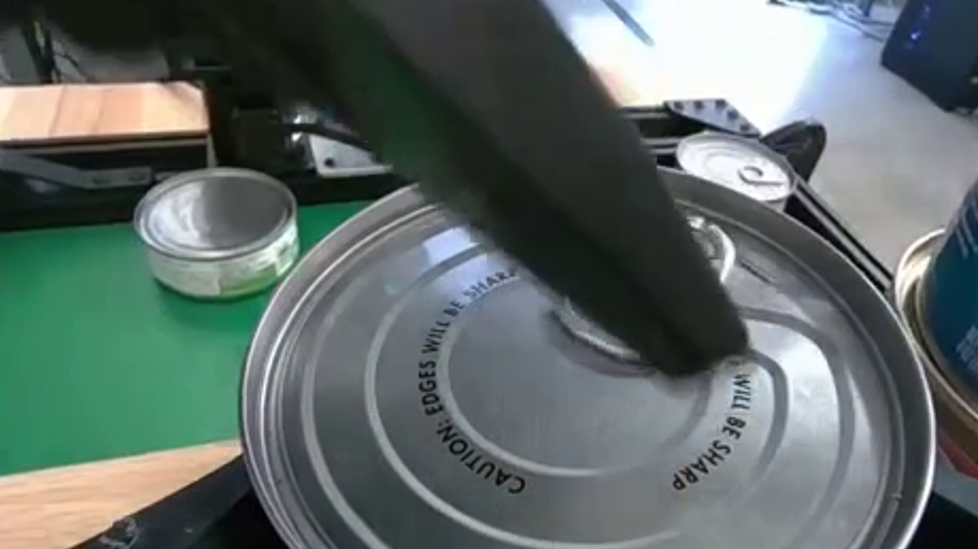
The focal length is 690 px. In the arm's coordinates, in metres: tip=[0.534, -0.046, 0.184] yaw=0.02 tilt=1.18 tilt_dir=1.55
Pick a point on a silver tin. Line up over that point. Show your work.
Silver tin: at (589, 464)
Going straight down, the gripper lands at: (586, 472)
Offset right in the image ~ -0.005 m
Offset up in the image ~ -0.018 m
Image right, in the arm's axes = (cos(yaw), sin(yaw)) = (cos(0.02), sin(0.02)) = (1.000, 0.020)
Image up, in the arm's axes = (-sin(yaw), cos(yaw)) = (-0.020, 1.000)
Move = offset right * image right + offset up * image up = -0.005 * (1.000, 0.020) + (-0.018) * (-0.020, 1.000) = (-0.005, -0.018) m
Target = tip + move = (0.534, -0.046) + (-0.005, -0.018) = (0.529, -0.064) m
Length of the move = sqrt((-0.005)**2 + (-0.018)**2) = 0.019 m
Lined up before the move (within 0.02 m)? 0.019 < 0.02, so yes
